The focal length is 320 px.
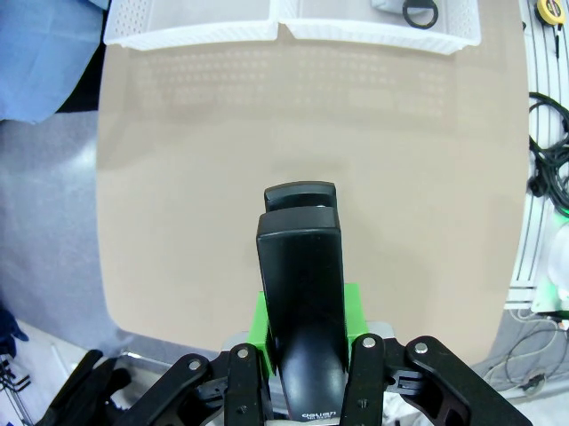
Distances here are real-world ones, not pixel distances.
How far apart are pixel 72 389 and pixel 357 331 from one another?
178.6cm

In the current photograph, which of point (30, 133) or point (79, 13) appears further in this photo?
point (30, 133)

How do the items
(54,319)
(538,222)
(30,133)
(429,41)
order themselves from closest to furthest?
(429,41)
(538,222)
(30,133)
(54,319)

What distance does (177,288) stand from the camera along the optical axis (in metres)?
0.429

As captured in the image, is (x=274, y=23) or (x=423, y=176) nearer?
(x=274, y=23)

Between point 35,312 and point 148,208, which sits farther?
point 35,312

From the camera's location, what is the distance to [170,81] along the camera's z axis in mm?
381

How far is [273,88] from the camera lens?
366 mm

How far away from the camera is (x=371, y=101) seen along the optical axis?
1.160 feet

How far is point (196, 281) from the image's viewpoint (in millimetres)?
423

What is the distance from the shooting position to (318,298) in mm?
111

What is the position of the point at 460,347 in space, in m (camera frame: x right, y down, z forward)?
(0.248, 0.185, 0.388)

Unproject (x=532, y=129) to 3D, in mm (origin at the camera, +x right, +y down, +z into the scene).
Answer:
(440, -159, 439)

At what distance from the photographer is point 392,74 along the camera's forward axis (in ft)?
1.129

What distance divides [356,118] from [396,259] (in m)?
0.178

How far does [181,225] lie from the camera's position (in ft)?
1.351

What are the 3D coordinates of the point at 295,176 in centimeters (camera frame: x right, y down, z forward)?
(1.1, -5.0, 38.1)

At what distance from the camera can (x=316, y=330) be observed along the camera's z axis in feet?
0.373

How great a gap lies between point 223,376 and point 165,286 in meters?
0.369

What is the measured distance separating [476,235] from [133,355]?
1.795 meters

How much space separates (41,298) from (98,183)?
1937 mm

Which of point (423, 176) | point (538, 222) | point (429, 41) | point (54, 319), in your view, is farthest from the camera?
point (54, 319)

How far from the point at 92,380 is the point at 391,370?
1792 millimetres
